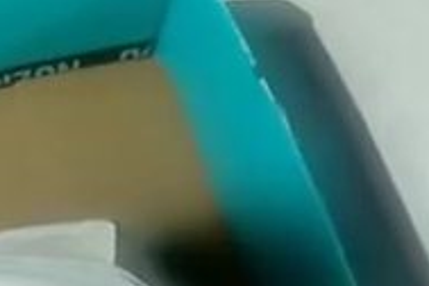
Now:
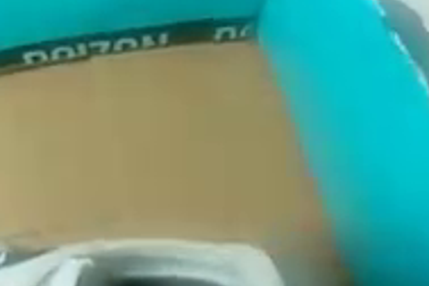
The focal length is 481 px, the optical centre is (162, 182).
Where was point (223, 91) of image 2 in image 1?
[128, 107]
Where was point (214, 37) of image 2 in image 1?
[120, 58]
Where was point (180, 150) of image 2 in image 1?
[94, 163]
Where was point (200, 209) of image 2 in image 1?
[114, 212]
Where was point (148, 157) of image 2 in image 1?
[68, 170]
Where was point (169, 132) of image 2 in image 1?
[84, 147]
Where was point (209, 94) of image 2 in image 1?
[116, 110]
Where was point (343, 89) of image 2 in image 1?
[225, 114]
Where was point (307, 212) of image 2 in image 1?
[202, 207]
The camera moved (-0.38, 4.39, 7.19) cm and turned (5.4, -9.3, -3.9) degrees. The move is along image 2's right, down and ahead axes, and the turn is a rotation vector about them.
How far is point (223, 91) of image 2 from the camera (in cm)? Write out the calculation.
Same point in image 1: (128, 107)
Lens distortion: small
Corrected for the turn = (128, 107) rotated by (-5.4, 9.3, 3.9) degrees = (210, 153)
Disparity in y = 153 - 91 = 62 px
Pixels from centre = 153 - 182 = -29 px
Depth = (focal length × move down - pixels from centre × move ahead) / disparity = (481 × 4.39 - (-29) × 7.19) / 62 = (2111.59 - (-208.51)) / 62 = 2320.1 / 62 = 37.4 cm
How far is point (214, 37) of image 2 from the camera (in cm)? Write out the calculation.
Same point in image 1: (120, 58)
Lens distortion: too large to triangulate
Depth by eye ≈ 37.9 cm
